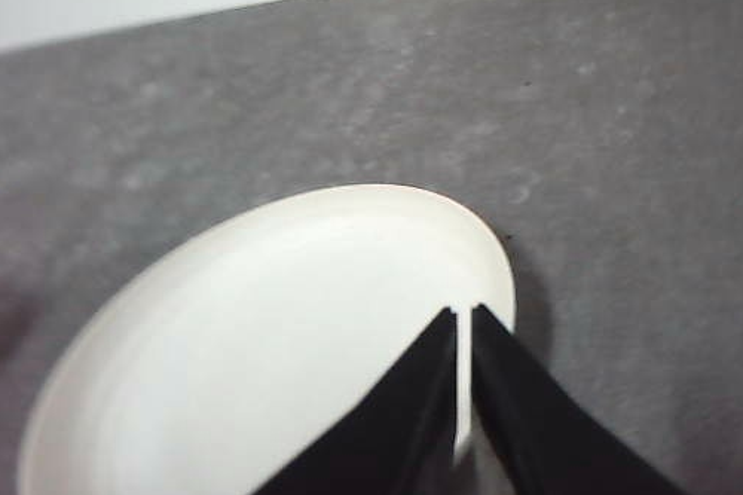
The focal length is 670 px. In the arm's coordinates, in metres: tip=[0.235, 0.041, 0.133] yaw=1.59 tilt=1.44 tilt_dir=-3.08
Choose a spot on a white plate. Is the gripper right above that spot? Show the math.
White plate: at (256, 348)
Where the gripper would land: below the picture
Error right in the picture ≈ -0.130 m
Error up in the picture ≈ 0.134 m
Picture right, in the arm's axes = (cos(yaw), sin(yaw)) = (cos(1.59), sin(1.59)) = (-0.019, 1.000)
Picture up, in the arm's axes = (-sin(yaw), cos(yaw)) = (-1.000, -0.019)
Move = error right × picture right + error up × picture up = -0.130 × (-0.019, 1.000) + 0.134 × (-1.000, -0.019) = (-0.132, -0.133) m
New position = tip + move = (0.235, 0.041) + (-0.132, -0.133) = (0.103, -0.092) m
Length of the move = √((-0.132)² + (-0.133)²) = 0.187 m
Lined up (within 0.02 m)? 0.187 ≥ 0.02, so no
